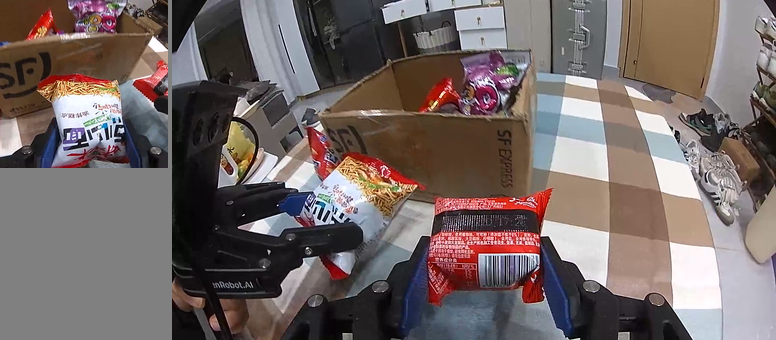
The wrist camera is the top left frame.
The distance separating the cardboard SF box seen at 56,67 and the purple bag seen at 95,14 is roughly 9.7 centimetres.
The spot at pixel 52,47 is at a depth of 10.2 centimetres.
Of the cardboard SF box seen at 56,67 and the purple bag seen at 95,14, the one farther from the camera is the purple bag.
